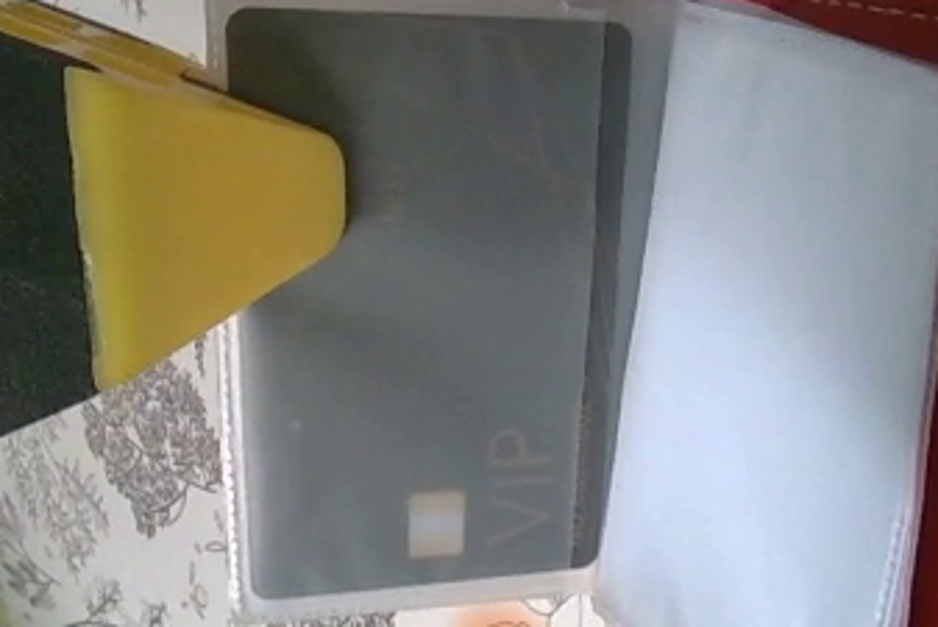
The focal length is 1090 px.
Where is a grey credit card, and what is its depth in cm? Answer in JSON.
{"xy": [421, 441], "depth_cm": 15.3}
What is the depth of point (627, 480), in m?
0.158
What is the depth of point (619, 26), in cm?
14.3
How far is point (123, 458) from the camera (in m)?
0.308
